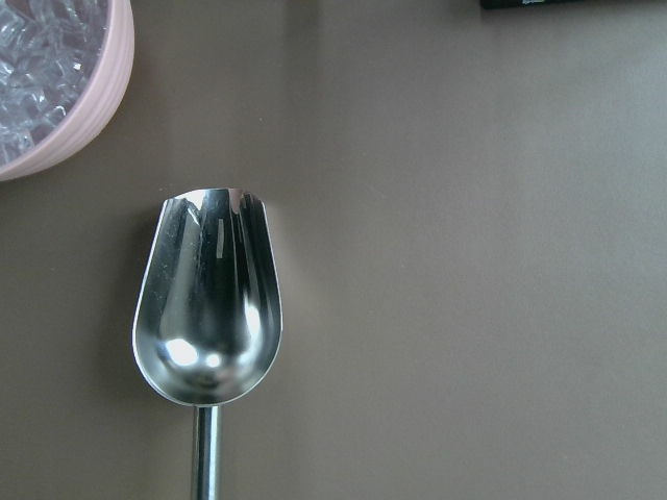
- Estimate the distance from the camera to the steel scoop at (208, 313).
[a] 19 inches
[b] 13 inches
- b
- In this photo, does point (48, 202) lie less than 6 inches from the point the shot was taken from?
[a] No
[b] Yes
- a
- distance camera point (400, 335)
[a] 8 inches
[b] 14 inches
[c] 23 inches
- b
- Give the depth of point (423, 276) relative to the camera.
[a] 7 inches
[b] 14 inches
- b
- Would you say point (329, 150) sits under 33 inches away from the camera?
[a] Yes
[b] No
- a
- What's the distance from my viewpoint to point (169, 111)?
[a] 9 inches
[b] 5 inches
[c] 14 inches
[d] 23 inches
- c
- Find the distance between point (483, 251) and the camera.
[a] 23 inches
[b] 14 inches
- b
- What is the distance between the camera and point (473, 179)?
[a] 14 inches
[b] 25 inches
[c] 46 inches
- a
